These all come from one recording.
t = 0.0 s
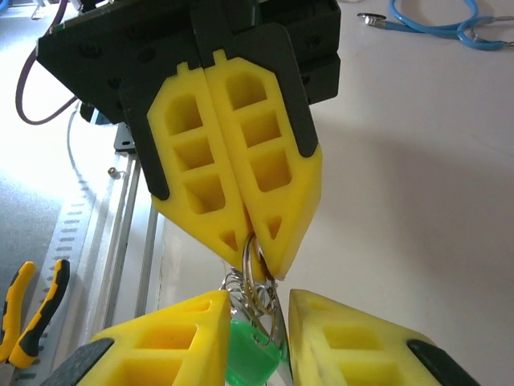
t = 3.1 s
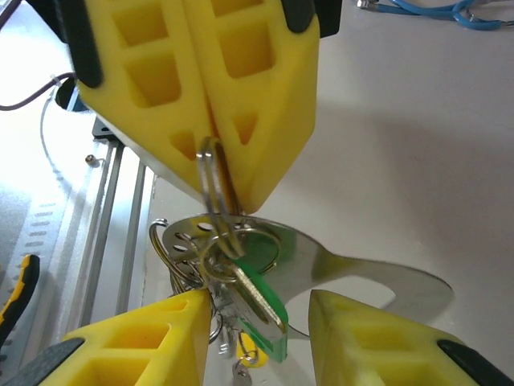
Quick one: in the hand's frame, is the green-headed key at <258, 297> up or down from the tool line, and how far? 10 mm up
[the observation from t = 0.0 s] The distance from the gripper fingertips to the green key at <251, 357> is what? 20 mm
